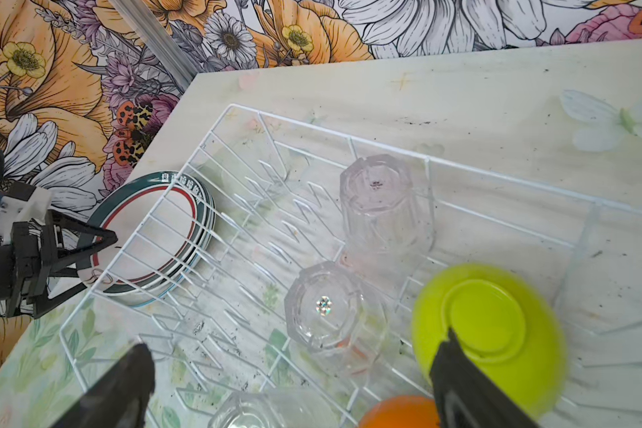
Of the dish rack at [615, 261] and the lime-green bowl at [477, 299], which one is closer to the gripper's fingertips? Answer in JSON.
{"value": "lime-green bowl"}
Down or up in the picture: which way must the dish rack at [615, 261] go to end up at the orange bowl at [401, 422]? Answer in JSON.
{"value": "down"}
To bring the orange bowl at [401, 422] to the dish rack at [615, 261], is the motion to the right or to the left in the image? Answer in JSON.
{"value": "right"}
